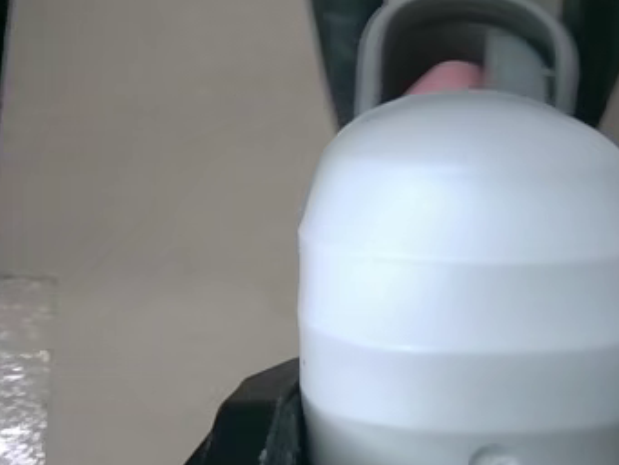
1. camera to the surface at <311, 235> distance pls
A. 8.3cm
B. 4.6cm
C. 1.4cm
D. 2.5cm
A
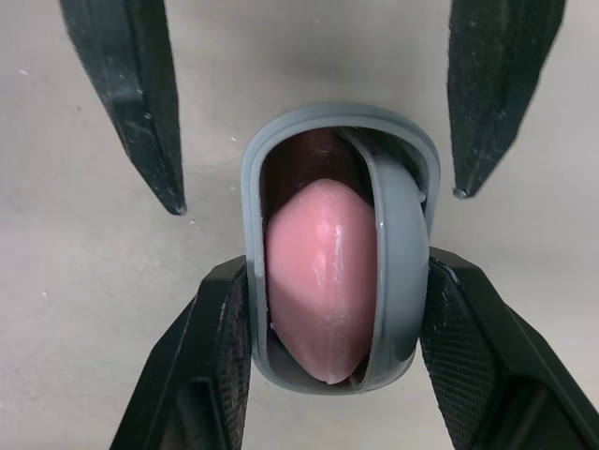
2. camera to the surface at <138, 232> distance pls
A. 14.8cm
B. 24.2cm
A
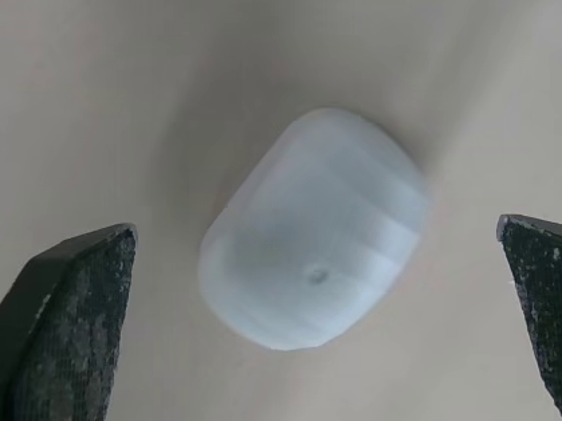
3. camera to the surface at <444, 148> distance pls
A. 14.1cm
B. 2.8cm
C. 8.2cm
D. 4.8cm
A
